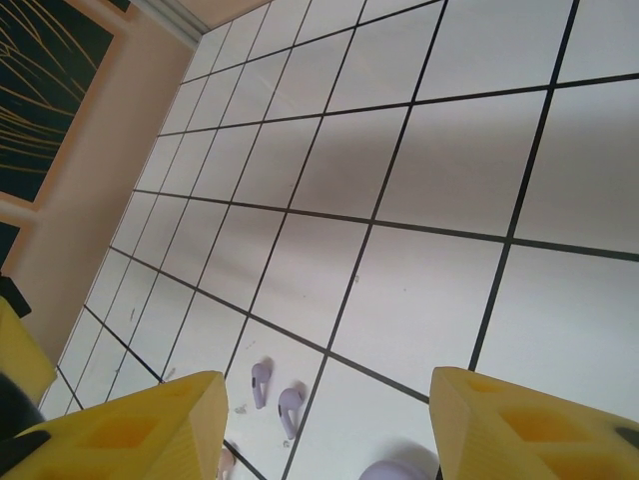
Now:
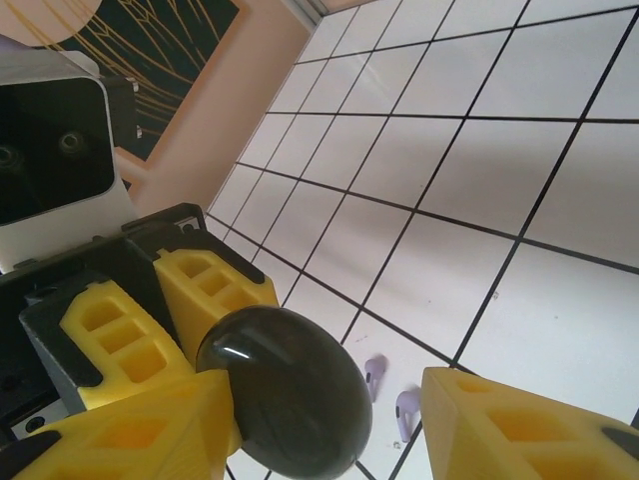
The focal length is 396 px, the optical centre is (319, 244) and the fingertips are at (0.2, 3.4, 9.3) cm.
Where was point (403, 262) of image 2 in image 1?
[283, 261]
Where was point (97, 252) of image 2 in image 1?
out of view
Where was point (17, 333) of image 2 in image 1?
out of view
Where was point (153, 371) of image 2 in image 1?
out of view
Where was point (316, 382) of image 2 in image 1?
out of view
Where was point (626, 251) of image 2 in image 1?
[453, 217]
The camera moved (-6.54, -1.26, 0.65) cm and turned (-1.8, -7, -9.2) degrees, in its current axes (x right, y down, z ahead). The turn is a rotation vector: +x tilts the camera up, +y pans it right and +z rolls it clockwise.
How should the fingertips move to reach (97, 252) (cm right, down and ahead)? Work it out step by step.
In image 1: out of view, so can't triangulate
Depth ≈ 13.8 cm
Right of the camera = (x - centre x) · depth / focal length = (97 - 319) · 13.8 / 396 = -7.7 cm
Down from the camera = (y - centre y) · depth / focal length = (252 - 244) · 13.8 / 396 = 0.3 cm
Offset = (right, down, depth) - fingertips = (-7.7, 0.3, 13.8) - (0.2, 3.4, 9.3) = (-7.9, -3.1, 4.5) cm
Between the fingers? no
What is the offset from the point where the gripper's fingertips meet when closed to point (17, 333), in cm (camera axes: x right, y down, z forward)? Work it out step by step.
In image 1: out of view, so can't triangulate
Depth ≈ 12.2 cm
Right of the camera = (x - centre x) · depth / focal length = (17 - 319) · 12.2 / 396 = -9.3 cm
Down from the camera = (y - centre y) · depth / focal length = (333 - 244) · 12.2 / 396 = 2.7 cm
Offset = (right, down, depth) - fingertips = (-9.3, 2.7, 12.2) - (0.2, 3.4, 9.3) = (-9.5, -0.7, 2.9) cm
Between the fingers? no
